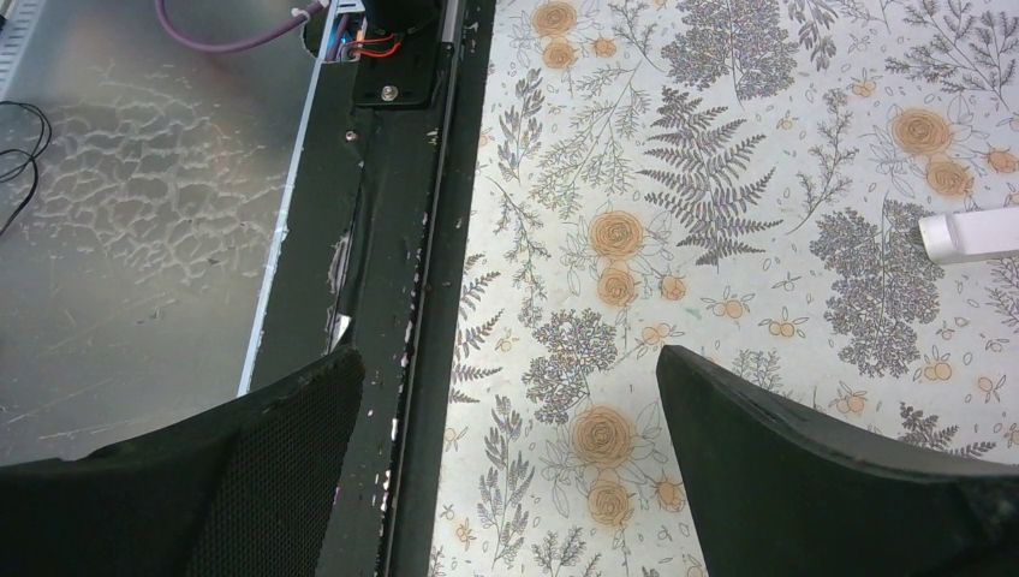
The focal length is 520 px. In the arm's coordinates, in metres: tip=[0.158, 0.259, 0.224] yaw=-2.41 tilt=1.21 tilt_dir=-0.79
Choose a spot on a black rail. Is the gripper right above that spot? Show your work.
Black rail: pixel (398, 241)
Where the gripper would land: (557, 426)
Offset right in the picture ≈ -0.123 m
Offset up in the picture ≈ 0.145 m
Picture right, in the arm's axes = (cos(yaw), sin(yaw)) = (cos(-2.41), sin(-2.41)) = (-0.744, -0.668)
Picture up, in the arm's axes = (-sin(yaw), cos(yaw)) = (0.668, -0.744)
Move = offset right × picture right + offset up × picture up = -0.123 × (-0.744, -0.668) + 0.145 × (0.668, -0.744) = (0.188, -0.026) m
Goal = tip + move = (0.158, 0.259) + (0.188, -0.026) = (0.346, 0.233) m
Length of the move = √(0.188² + (-0.026)²) = 0.190 m
Lined up (within 0.02 m)? 0.190 ≥ 0.02, so no
